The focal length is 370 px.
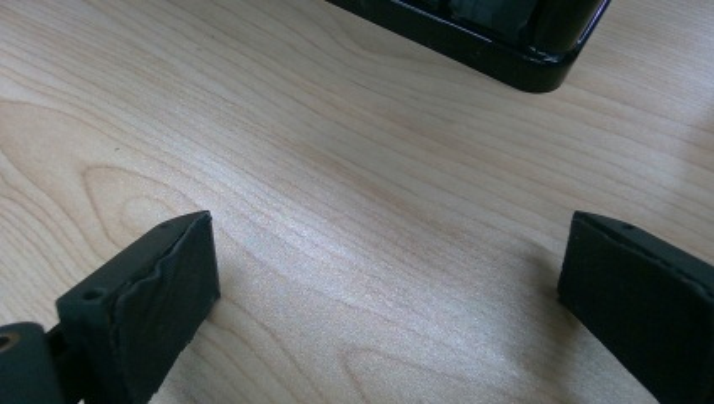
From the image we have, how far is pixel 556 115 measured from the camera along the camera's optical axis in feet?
0.403

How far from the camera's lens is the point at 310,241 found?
102mm

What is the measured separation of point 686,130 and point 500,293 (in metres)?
0.089

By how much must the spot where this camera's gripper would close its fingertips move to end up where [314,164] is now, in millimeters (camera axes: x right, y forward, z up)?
(-22, 2, 18)

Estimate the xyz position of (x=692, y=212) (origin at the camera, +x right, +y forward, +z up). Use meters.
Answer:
(0.098, 0.106, -0.003)

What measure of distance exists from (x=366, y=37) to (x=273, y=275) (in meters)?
0.097

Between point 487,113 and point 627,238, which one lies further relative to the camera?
point 487,113

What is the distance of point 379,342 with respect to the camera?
90mm

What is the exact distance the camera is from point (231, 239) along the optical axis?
10.3 cm

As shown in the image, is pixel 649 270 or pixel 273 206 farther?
pixel 273 206

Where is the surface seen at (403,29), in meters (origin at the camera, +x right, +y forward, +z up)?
(0.018, 0.139, 0.066)

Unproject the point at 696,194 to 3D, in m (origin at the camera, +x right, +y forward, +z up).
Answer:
(0.102, 0.109, 0.002)

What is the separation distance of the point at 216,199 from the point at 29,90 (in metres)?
0.087

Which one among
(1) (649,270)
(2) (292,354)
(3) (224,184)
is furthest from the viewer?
(3) (224,184)

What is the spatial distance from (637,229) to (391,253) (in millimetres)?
55

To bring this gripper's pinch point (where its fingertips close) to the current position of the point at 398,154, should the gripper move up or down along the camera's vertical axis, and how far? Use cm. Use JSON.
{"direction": "up", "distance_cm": 2.2}

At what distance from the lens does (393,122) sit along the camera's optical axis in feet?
0.400

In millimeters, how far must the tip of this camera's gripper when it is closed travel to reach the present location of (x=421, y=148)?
27

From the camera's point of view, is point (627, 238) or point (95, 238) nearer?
point (627, 238)

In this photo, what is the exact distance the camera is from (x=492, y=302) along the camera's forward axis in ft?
0.310

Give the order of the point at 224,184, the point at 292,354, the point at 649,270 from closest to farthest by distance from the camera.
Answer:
the point at 649,270 < the point at 292,354 < the point at 224,184

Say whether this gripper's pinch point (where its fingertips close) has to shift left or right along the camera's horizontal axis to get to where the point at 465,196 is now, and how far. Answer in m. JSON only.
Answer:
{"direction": "right", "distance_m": 0.024}

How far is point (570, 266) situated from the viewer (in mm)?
80

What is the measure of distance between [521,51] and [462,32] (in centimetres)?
2.1

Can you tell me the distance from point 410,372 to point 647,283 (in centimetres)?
5.2

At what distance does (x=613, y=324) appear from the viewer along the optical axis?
0.069 metres

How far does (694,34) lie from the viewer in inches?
5.57
